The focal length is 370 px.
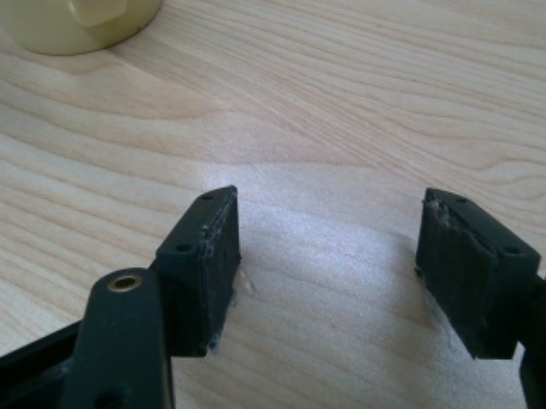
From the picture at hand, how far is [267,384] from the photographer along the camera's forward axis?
3.66 inches

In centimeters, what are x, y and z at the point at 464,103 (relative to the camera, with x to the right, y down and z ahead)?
(7.2, -3.8, 13.4)

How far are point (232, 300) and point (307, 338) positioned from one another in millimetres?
23

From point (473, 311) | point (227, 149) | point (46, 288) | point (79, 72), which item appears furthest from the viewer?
point (79, 72)

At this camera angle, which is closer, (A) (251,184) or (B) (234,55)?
(A) (251,184)

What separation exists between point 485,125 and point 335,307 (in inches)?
3.44

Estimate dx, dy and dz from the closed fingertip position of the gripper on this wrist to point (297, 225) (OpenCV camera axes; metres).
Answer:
(-0.009, 0.000, 0.002)

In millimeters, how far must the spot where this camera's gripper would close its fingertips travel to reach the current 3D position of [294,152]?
31

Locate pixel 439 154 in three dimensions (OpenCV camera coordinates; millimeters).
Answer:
(57, -17, 124)

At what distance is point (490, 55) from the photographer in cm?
14.6

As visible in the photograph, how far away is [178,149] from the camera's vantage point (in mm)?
131

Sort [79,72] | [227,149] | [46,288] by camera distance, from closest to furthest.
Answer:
1. [46,288]
2. [227,149]
3. [79,72]

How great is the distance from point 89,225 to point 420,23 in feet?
0.507

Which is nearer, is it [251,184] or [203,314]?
[203,314]

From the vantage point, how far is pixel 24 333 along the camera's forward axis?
10.3 centimetres

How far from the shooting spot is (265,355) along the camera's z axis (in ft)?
0.316

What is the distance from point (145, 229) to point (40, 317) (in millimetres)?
36

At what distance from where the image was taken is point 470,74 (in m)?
0.141

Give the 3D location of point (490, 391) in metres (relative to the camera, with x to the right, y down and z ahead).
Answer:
(0.054, 0.047, 0.088)

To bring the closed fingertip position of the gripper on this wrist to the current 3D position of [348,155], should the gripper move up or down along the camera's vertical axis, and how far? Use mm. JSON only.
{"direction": "up", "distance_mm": 23}

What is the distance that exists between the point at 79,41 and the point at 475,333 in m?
0.168

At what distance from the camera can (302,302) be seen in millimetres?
102

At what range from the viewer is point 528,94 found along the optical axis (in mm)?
135

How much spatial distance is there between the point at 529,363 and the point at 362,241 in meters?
0.054

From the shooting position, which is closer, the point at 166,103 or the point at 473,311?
the point at 473,311

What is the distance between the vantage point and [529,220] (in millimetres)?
110

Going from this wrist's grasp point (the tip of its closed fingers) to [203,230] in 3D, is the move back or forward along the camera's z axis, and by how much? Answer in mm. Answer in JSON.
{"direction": "back", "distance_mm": 37}
